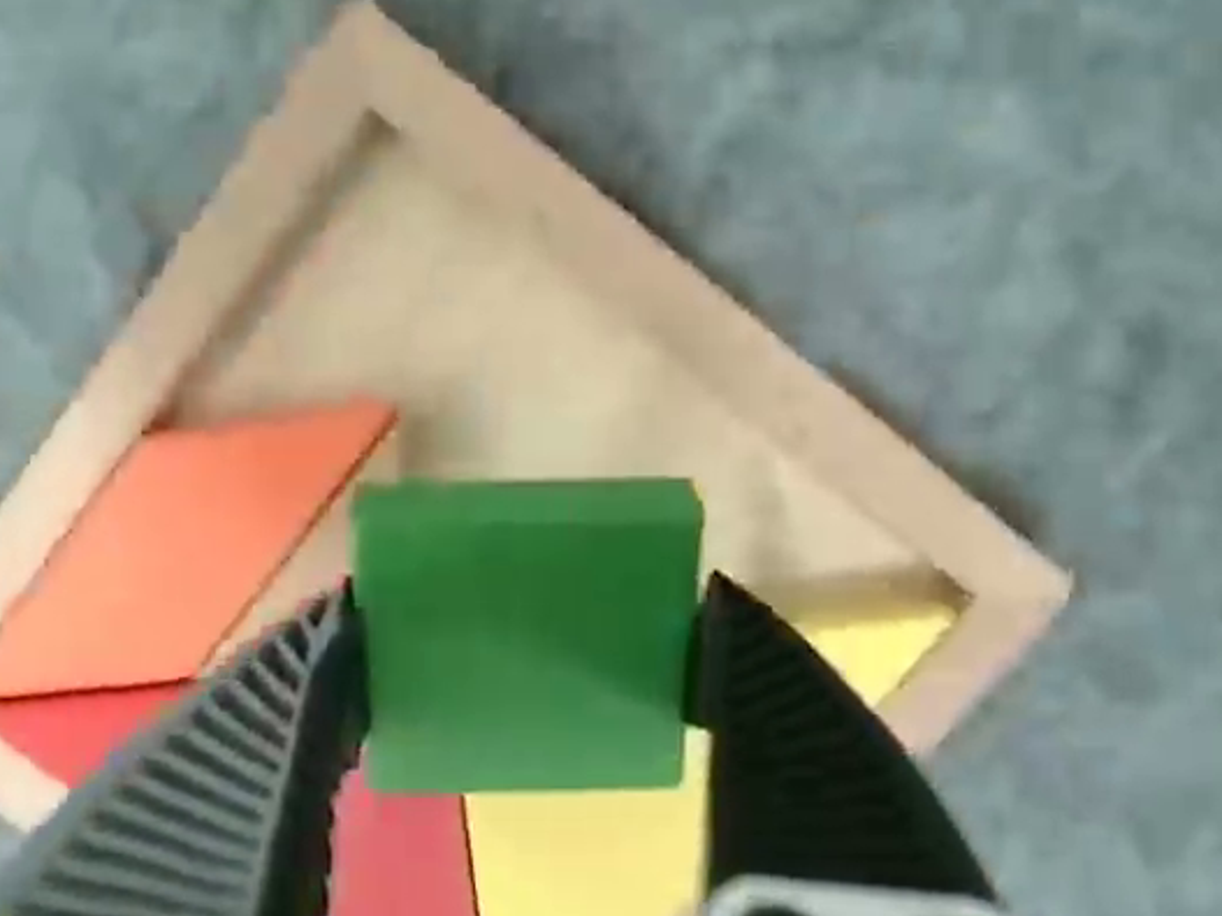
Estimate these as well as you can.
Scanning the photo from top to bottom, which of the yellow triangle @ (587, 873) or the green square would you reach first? the green square
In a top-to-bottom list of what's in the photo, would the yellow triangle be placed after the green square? yes
